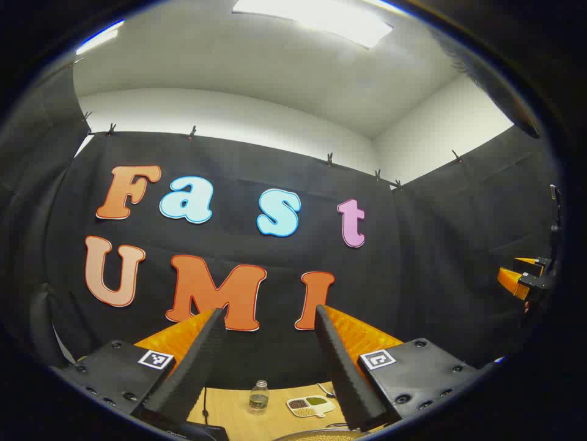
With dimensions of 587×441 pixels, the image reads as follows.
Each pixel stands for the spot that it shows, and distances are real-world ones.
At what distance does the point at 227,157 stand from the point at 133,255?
0.562 meters

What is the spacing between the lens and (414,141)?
1651 mm

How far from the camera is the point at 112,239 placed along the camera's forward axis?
48.1 centimetres

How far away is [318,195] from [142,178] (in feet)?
2.285

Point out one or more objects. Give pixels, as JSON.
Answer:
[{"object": "small clear bottle", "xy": [258, 395]}, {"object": "wooden table", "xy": [235, 411]}]

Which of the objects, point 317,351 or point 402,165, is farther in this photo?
point 402,165

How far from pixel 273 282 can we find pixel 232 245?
0.618ft

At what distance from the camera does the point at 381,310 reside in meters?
0.653

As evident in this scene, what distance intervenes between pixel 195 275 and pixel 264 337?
1.089 ft

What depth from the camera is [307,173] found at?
0.776 meters

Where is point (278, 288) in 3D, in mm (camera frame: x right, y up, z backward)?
(-44, -249, -592)

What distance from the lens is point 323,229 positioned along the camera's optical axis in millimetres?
684

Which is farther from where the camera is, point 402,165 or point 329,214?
point 402,165

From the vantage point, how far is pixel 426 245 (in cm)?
74.9

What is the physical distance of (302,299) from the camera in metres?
0.600

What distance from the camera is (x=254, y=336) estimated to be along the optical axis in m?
0.538

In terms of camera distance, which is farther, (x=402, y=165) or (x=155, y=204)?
(x=402, y=165)

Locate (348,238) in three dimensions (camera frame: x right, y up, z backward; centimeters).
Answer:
(20.3, -7.3, -69.2)
